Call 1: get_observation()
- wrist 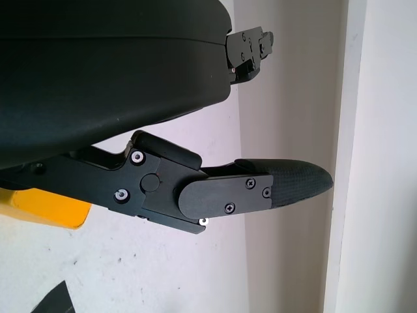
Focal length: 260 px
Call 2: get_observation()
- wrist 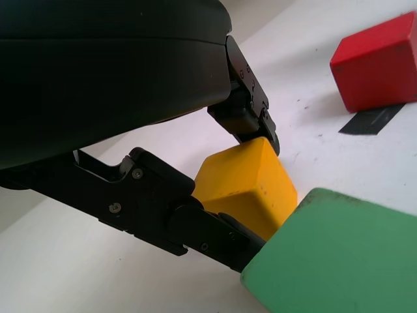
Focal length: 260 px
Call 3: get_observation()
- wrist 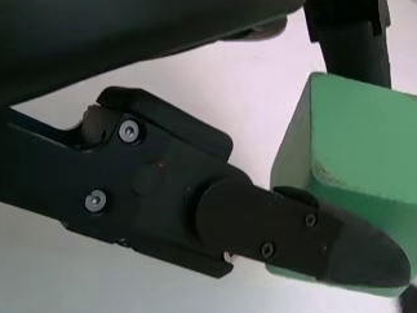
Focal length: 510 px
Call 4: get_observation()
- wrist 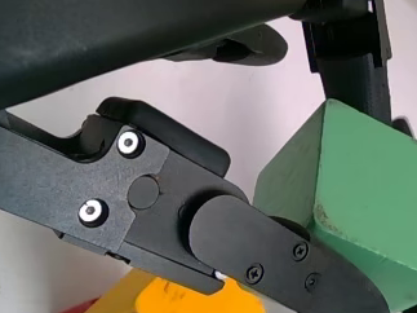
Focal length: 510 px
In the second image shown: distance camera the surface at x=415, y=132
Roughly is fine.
0.16m
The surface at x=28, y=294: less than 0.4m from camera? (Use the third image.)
yes
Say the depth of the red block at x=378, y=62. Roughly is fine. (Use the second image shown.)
0.17m
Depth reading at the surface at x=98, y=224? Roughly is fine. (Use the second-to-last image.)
0.08m
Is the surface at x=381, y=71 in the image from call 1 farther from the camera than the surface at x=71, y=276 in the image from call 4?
yes
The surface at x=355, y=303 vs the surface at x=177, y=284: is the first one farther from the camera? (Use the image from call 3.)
yes
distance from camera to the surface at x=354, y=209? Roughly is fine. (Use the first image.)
0.51m
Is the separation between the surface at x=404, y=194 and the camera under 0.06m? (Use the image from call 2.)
no
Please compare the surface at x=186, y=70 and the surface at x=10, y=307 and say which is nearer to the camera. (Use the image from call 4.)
the surface at x=10, y=307
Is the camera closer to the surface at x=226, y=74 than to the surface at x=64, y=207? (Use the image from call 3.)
no
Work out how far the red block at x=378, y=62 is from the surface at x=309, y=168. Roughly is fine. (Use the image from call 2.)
0.08m
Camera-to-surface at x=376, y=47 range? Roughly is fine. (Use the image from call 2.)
0.16m
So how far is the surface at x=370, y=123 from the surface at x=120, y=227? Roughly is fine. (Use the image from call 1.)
0.45m
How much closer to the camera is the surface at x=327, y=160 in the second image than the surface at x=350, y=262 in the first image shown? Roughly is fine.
0.36m
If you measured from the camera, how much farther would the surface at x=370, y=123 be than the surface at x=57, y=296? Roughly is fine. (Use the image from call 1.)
0.27m
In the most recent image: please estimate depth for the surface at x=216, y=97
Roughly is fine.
0.39m
